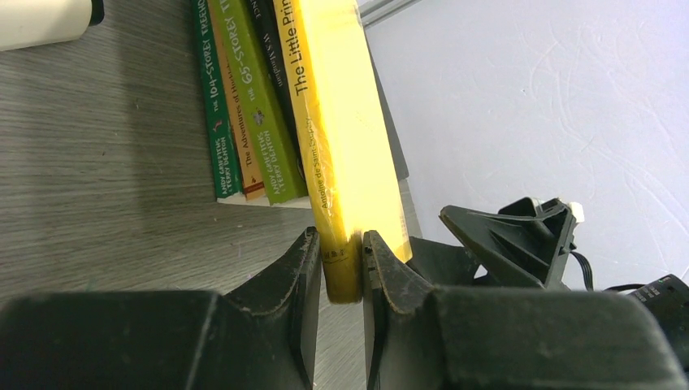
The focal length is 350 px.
How far off is the spot at [348, 242] from whoever took this picture?
5.2 inches.
How far does the spot at [277, 151] sit from the spot at [325, 299]?
I'd say 6.3 inches.
Where along the depth axis is the spot at [277, 151], counting from the camera?
It's about 8.4 inches away.
How far away does the spot at [62, 249] sit from the point where this was shot?
Around 6.1 inches.
